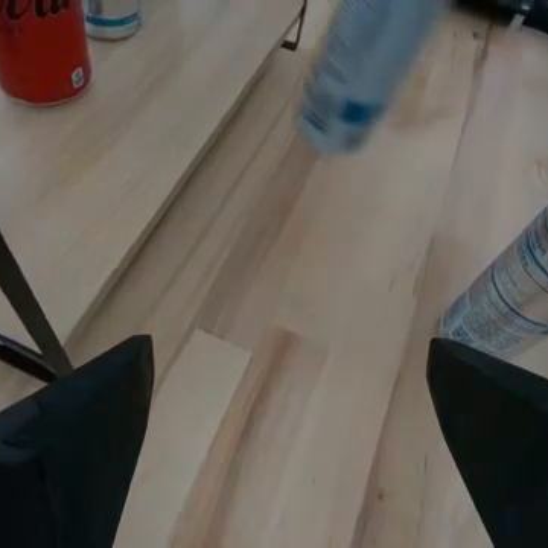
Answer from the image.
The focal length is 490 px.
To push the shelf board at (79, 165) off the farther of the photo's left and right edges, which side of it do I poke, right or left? Left
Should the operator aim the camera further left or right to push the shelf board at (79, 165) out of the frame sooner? Right
